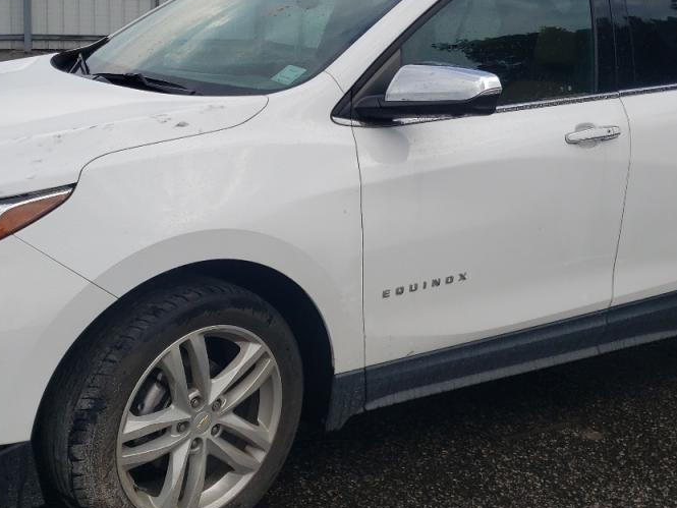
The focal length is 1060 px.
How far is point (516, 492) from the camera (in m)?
3.54

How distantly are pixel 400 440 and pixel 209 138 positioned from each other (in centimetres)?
153

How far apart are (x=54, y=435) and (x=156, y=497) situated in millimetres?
391

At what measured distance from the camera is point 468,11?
11.5 feet

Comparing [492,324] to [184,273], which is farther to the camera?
[492,324]

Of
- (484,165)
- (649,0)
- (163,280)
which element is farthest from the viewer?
(649,0)

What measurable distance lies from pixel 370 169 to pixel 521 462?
129 cm

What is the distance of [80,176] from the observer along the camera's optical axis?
2.66 m

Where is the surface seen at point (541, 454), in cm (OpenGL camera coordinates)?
(72, -72, -385)

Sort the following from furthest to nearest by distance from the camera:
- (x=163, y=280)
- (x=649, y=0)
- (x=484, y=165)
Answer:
(x=649, y=0) → (x=484, y=165) → (x=163, y=280)

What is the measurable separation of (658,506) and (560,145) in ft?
4.01

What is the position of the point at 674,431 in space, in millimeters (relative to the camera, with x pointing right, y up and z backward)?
(1279, -678, -4142)

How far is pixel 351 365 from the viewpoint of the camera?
321 centimetres

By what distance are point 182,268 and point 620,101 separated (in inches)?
71.8

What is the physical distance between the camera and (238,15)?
12.3 feet

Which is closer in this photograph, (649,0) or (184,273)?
(184,273)

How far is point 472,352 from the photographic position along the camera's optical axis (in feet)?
11.6

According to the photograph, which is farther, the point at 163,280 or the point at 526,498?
the point at 526,498

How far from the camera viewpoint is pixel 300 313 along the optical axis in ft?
10.3

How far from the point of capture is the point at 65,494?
9.00ft

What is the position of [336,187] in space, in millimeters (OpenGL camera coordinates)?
(-7, 189, -3050)

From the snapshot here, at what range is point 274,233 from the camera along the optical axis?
2.91 m

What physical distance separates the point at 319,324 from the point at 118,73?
1177mm
